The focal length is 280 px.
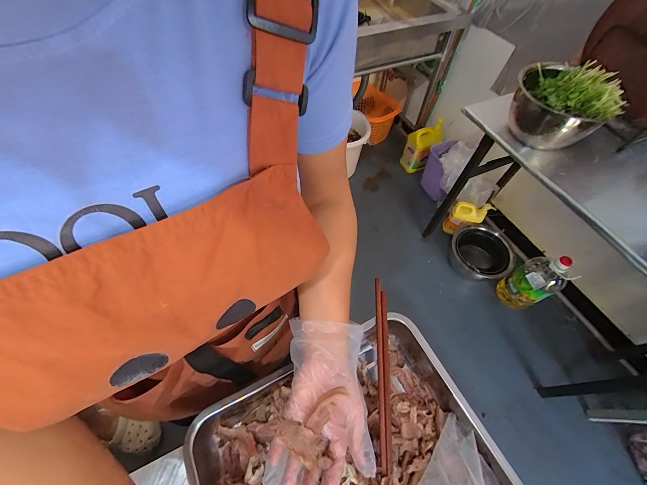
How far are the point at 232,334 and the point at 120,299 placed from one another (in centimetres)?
19.5

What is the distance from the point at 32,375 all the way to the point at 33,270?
6.0cm

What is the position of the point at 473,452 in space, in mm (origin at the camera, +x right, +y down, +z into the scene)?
(189, 265, 353)

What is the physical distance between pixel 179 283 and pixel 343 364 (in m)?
0.217

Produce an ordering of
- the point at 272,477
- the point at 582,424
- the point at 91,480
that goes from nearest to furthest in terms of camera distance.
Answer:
the point at 91,480, the point at 272,477, the point at 582,424

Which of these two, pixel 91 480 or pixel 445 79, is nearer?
pixel 91 480

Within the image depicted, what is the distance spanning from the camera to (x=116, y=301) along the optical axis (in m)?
0.156

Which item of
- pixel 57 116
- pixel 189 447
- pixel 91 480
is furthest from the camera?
pixel 189 447

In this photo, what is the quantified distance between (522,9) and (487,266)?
1.100 metres

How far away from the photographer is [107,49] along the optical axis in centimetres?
12.6

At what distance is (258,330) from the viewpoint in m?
0.389

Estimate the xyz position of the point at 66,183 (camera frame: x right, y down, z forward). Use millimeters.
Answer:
(-124, -28, 135)

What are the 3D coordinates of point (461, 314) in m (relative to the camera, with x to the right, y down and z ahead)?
(0.695, 0.366, 1.416)

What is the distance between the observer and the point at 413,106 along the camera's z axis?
172.1 centimetres

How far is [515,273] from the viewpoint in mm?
1247

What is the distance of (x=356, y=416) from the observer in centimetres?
30.3

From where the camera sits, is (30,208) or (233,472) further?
(233,472)

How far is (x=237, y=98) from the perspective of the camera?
0.519ft

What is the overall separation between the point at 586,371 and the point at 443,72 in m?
1.570

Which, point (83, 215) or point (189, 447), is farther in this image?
point (189, 447)

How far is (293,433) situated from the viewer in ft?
1.058

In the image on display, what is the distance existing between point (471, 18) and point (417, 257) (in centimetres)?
116.6

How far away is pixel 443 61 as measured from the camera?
142.9cm
